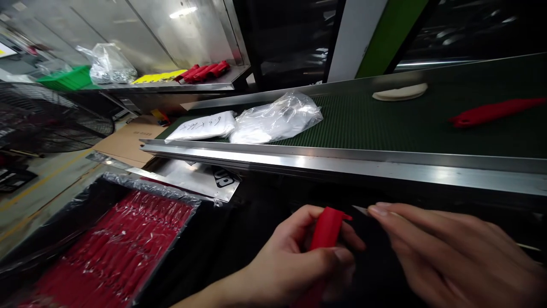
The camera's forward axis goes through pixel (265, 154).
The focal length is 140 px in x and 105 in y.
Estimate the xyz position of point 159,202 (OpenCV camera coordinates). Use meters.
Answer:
(-0.430, 0.258, 0.551)

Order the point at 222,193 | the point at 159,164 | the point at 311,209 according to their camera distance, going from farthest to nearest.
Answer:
the point at 159,164 → the point at 222,193 → the point at 311,209

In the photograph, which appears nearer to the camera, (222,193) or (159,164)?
(222,193)

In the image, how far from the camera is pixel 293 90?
1.269 feet

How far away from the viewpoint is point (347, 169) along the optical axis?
242mm

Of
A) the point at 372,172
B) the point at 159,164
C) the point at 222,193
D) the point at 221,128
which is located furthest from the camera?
the point at 159,164

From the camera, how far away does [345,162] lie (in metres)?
0.254

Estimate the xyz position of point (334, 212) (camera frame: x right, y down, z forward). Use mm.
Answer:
(67, 75, 133)

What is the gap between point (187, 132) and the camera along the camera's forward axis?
44.8 cm

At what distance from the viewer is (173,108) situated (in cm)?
83.3

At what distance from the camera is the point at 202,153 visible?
0.431 metres

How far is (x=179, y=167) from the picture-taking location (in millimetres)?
727

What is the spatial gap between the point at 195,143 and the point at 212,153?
0.066m

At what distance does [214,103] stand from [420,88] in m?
0.691

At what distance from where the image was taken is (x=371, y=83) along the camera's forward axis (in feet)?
1.229

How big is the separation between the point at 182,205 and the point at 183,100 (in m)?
0.707

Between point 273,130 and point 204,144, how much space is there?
20.6 cm

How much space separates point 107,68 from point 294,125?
82.9 centimetres

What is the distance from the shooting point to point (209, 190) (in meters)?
0.604

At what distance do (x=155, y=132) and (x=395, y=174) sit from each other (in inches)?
44.94

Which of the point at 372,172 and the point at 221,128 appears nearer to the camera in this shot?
the point at 372,172

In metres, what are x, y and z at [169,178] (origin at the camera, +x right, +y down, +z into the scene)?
(-0.485, 0.156, 0.691)
